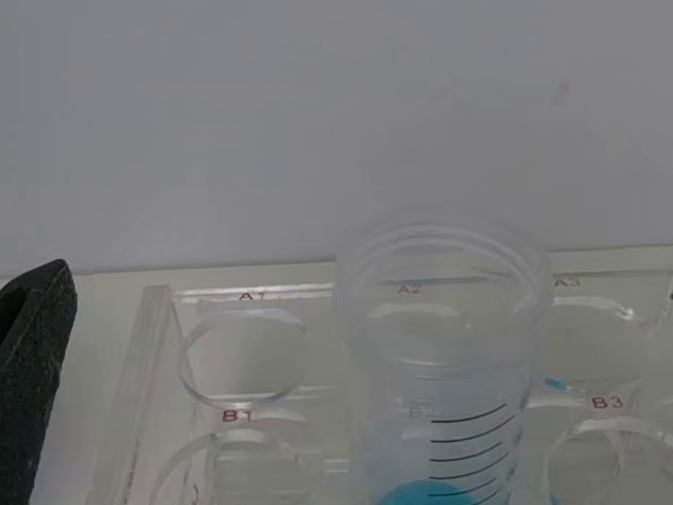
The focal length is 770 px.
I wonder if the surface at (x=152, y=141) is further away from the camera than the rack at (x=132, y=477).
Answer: Yes
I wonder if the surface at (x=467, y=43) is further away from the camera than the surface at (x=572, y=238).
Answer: No
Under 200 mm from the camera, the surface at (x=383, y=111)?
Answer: No
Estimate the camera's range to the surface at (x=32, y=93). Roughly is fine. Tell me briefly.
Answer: The depth is 260 mm.
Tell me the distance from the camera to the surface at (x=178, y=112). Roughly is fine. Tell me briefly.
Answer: The depth is 266 mm.
